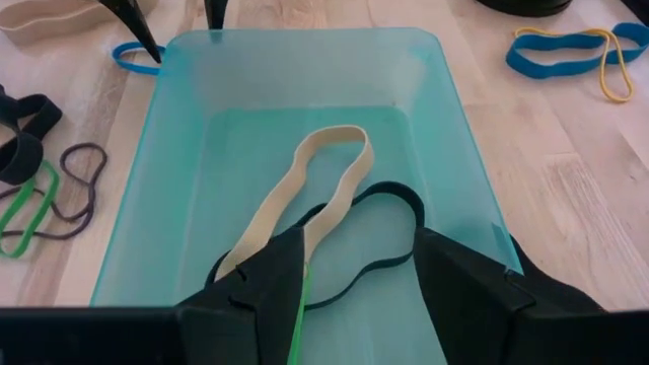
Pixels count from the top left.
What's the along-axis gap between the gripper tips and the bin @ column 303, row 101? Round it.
19 cm
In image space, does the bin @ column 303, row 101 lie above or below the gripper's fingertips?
Above
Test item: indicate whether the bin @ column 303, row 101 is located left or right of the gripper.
Left
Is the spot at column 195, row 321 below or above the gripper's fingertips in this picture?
Below
